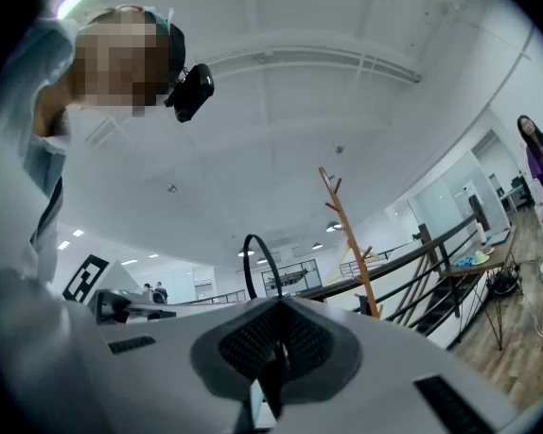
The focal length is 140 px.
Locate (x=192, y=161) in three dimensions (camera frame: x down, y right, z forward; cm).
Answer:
(-101.9, -143.6, 236.7)

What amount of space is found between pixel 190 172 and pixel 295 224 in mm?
3654

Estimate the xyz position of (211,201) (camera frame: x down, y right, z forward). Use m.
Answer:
(-0.368, -1.432, 3.294)

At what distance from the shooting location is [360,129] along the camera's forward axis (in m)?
2.40

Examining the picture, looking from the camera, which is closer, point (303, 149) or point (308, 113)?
point (308, 113)

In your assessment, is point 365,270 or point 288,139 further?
point 288,139

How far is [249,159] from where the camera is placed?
2.71m

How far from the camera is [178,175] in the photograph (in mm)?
2446

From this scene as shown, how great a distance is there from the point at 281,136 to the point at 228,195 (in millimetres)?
1742

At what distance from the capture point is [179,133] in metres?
1.91

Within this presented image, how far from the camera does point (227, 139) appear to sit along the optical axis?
7.511ft

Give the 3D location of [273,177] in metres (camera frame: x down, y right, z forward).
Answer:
(-0.906, 0.048, 3.199)

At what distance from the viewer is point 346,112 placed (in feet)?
7.03

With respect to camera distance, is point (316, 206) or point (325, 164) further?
point (316, 206)

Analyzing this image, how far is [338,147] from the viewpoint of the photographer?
7.106 feet

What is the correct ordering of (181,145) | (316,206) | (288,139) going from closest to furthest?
(181,145)
(288,139)
(316,206)

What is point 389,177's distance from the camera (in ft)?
8.85

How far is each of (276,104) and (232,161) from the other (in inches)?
50.54

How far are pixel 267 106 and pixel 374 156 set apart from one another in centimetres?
280.1

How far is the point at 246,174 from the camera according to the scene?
298.2cm

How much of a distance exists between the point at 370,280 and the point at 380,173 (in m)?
3.34

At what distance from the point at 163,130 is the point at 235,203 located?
2.21 metres

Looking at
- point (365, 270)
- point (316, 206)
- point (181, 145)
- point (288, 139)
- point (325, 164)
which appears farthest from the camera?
point (316, 206)
